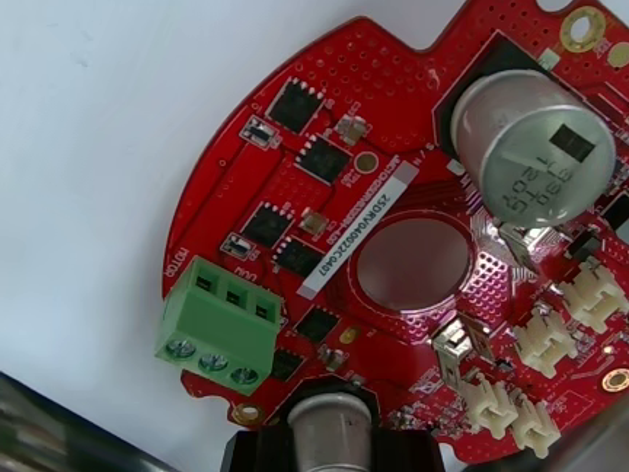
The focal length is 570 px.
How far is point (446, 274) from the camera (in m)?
0.108
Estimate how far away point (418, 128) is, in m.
0.098
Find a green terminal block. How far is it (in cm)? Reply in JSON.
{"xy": [214, 324], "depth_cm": 9.1}
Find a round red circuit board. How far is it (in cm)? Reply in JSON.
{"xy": [382, 109], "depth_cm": 9.6}
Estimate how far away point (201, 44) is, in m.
0.090
